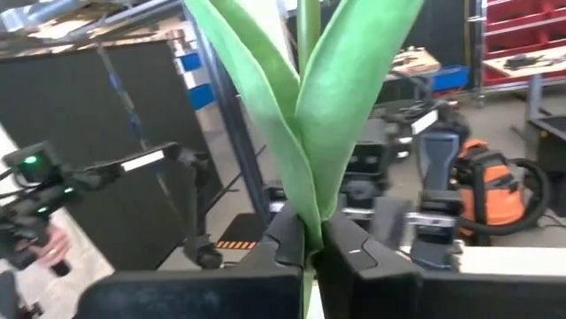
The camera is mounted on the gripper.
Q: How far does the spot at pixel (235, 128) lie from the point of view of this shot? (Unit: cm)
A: Its depth is about 58.2 cm.
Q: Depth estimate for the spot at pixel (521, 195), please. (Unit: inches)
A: Looks like 66.5 in.
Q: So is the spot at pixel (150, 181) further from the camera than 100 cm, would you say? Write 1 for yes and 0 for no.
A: 1
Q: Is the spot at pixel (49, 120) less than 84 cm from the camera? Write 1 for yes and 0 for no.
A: 0
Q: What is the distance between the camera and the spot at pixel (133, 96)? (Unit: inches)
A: About 89.8 in.
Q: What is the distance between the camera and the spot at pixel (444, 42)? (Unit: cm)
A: The depth is 367.7 cm.
